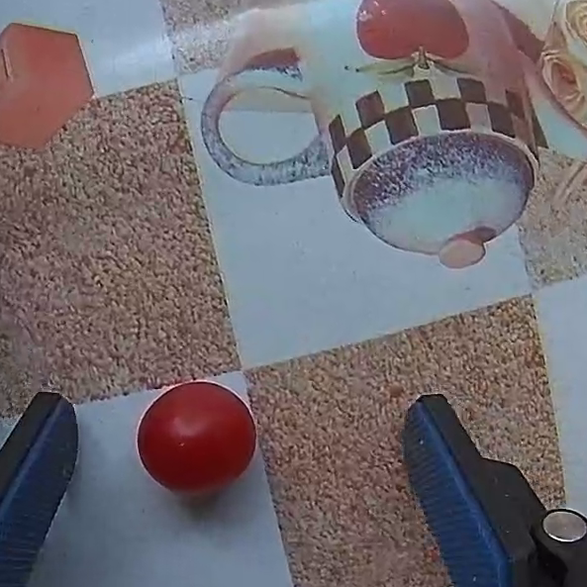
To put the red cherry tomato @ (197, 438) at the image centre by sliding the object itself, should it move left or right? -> Right.
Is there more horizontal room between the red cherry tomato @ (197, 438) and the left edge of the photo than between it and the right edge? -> No.
